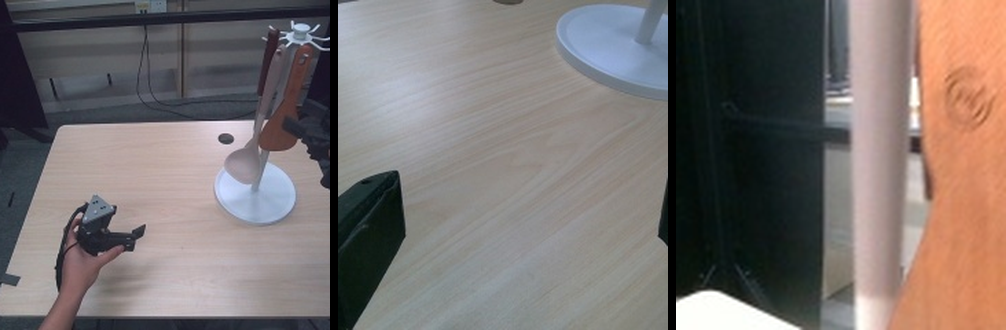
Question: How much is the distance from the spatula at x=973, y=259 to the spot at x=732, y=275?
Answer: ~165.7 centimeters

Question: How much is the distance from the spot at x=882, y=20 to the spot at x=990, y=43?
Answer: ~2.5 centimeters

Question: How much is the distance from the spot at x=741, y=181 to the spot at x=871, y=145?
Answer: ~155.2 centimeters

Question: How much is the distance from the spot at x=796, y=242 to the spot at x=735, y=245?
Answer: ~23.7 centimeters

